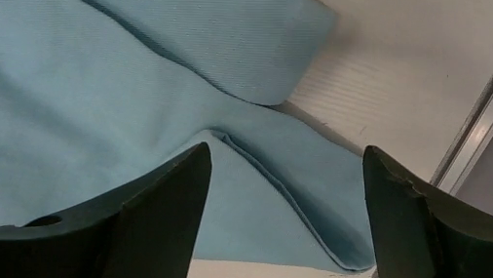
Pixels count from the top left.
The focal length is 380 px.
Q: Range to the blue cloth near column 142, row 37 in mm? Leave out the unit.
A: 227
Q: Is the blue cloth located on the left relative to the gripper in this image? Return a boolean.
A: true
